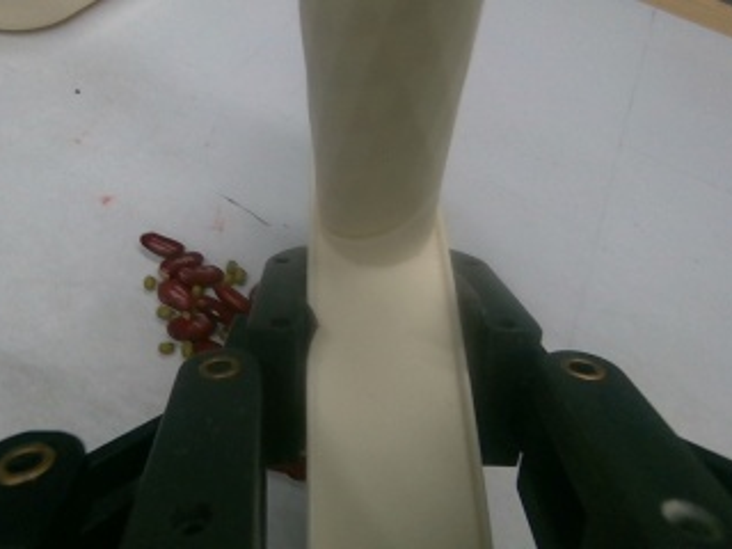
Relative to the camera, is the spot at pixel (158, 406) nearer than the cream brush handle at (385, 172)? Yes or no? Answer: no
How far does the camera sit from the spot at pixel (307, 133) in millimetres? No need to be exact. Answer: 221 mm.
Estimate the distance between the camera and the spot at pixel (694, 145). Answer in millimetres. No need to be exact. Answer: Close to 273 mm.
In this picture, how far from the camera is the spot at pixel (380, 115) in millimetres? No need to be exact. Answer: Estimated at 74 mm.
